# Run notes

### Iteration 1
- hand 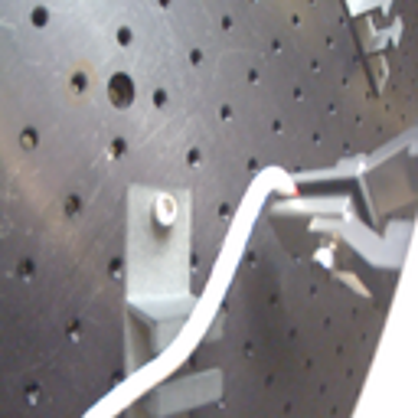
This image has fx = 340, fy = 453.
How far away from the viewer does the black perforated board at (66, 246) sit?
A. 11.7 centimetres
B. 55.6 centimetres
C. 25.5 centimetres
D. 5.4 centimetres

A

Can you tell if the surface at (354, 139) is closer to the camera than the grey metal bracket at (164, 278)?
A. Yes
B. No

B

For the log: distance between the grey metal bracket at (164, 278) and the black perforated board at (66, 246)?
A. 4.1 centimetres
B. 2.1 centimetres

A


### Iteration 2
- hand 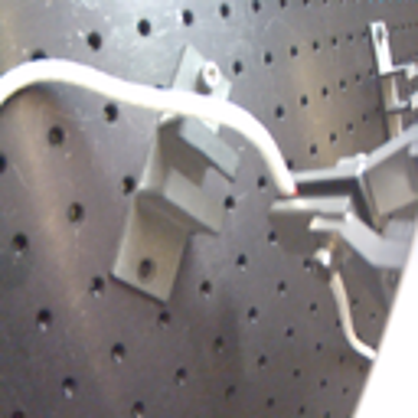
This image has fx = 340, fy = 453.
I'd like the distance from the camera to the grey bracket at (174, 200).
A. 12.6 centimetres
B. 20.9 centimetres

A

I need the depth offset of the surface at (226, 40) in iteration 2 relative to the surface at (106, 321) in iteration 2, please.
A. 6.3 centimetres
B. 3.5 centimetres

B

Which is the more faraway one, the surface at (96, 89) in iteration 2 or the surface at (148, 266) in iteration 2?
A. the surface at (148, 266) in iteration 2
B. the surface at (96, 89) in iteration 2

A

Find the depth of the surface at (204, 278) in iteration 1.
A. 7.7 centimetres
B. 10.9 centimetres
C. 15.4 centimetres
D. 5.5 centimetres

C

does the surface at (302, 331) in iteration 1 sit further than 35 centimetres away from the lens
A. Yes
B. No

B

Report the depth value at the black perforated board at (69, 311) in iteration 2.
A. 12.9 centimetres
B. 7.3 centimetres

A

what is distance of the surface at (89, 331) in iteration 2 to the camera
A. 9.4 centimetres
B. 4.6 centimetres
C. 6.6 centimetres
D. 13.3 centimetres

D

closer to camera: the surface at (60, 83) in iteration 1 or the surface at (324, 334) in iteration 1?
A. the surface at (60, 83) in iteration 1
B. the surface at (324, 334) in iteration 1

A

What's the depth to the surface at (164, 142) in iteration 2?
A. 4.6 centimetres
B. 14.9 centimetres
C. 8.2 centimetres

B

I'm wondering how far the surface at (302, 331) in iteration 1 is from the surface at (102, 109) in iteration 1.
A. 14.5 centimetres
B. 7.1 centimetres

A

